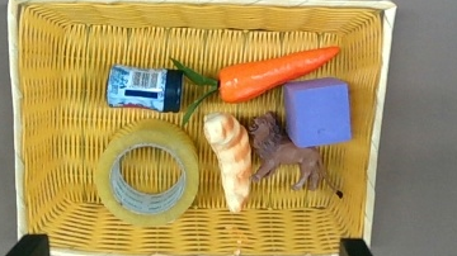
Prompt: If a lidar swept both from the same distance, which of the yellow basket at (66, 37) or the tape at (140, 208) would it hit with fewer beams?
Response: The tape

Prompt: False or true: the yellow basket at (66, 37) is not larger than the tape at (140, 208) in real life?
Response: False

